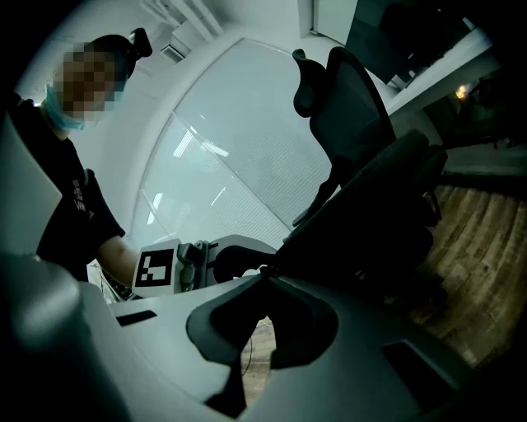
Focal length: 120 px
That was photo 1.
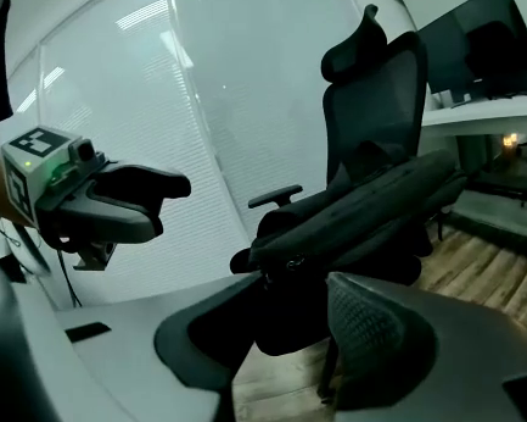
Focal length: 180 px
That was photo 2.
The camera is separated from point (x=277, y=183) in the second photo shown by 1015 millimeters.
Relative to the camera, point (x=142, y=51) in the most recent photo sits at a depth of 761 millimeters.
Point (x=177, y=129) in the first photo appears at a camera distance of 1101 millimeters.
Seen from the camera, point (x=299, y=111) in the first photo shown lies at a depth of 556 millimeters.
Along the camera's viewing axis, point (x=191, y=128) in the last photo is 911 millimeters out.
